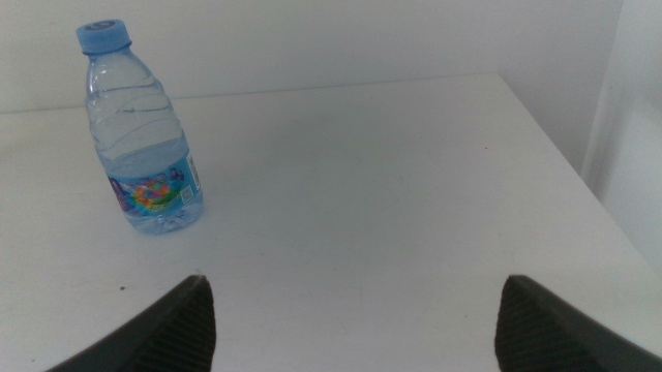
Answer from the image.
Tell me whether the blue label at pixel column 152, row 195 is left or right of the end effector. left
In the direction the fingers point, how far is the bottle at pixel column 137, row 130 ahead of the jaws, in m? roughly 0.225 meters
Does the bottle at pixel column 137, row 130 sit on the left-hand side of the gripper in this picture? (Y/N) Y
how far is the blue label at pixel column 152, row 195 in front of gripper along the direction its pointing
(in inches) roughly 9.1 inches
